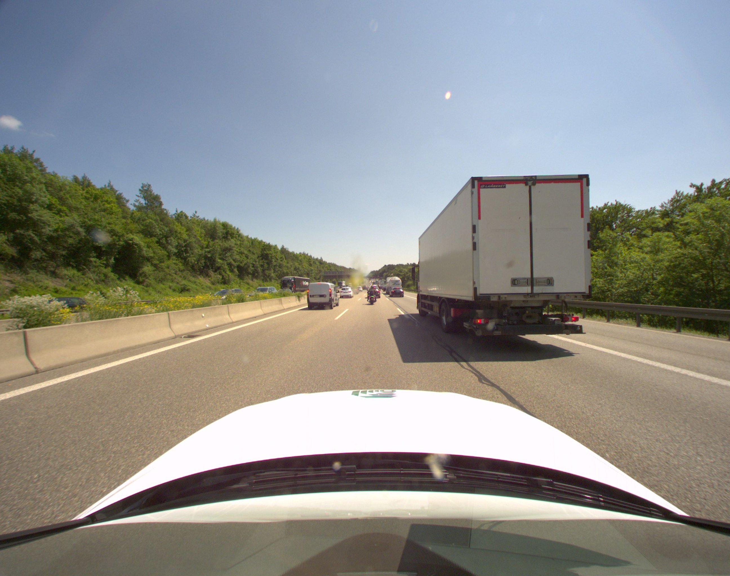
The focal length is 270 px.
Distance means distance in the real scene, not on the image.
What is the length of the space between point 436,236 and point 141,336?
9439 millimetres

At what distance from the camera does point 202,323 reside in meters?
10.2

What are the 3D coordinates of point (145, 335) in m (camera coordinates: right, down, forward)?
(-6.28, 1.37, 7.64)

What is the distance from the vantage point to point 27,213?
28.3 metres

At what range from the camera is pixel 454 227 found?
750 centimetres

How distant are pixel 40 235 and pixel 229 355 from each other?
39891 mm

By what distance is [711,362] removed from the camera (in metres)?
5.10

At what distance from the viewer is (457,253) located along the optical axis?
716 cm

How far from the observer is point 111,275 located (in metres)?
35.8

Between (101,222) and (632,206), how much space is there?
2981 inches

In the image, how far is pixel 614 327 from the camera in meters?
9.45

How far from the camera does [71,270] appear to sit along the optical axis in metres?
32.2

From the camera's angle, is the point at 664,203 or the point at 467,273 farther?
the point at 664,203

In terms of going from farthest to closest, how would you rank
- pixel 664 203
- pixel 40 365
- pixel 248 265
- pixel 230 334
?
1. pixel 248 265
2. pixel 664 203
3. pixel 230 334
4. pixel 40 365

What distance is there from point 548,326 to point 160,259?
54514 mm

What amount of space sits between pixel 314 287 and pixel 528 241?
14.4 m

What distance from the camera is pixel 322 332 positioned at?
360 inches

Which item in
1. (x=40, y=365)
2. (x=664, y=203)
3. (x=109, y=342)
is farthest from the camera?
(x=664, y=203)

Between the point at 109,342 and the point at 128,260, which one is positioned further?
the point at 128,260

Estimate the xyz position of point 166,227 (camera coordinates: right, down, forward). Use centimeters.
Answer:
(-3605, -1020, 4831)

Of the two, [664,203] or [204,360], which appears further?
[664,203]

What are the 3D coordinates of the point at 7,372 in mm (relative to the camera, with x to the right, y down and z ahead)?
(-6259, 1474, 4716)

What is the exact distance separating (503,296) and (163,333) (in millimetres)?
9459
